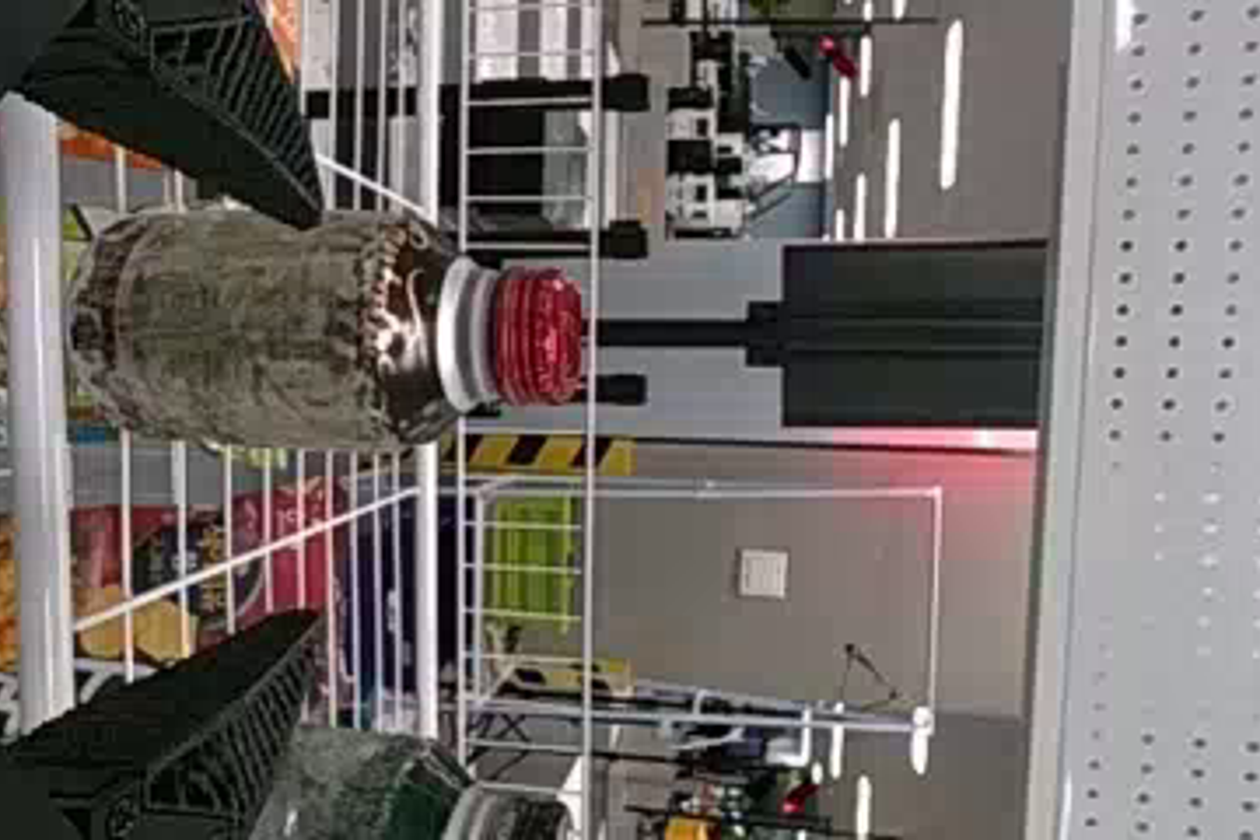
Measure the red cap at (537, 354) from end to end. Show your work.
Physical size ≈ 3.5 cm
Edges: (537, 271), (537, 404)
Size in pixels = 404 − 271 = 133 px
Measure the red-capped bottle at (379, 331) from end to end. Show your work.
Physical size ≈ 13.4 cm
Edges: (67, 325), (578, 336)
Size in pixels = √((578 − 67)² + (336 − 325)²) = 511 px
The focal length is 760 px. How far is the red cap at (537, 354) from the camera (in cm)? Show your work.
Depth = focal length × physical size ÷ size in pixels = 760 × 3.5 ÷ 133 = 20.0 cm
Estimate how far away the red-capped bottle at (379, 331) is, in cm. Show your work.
Depth = focal length × physical size ÷ size in pixels = 760 × 13.4 ÷ 511 = 19.9 cm
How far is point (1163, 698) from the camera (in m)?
0.392
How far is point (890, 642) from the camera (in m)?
1.992
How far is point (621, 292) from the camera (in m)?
2.086
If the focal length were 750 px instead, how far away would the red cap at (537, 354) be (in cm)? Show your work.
Depth = focal length × physical size ÷ size in pixels = 750 × 3.5 ÷ 133 = 19.7 cm
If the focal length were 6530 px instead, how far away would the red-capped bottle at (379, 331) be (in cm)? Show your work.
Depth = focal length × physical size ÷ size in pixels = 6530 × 13.4 ÷ 511 = 171.2 cm
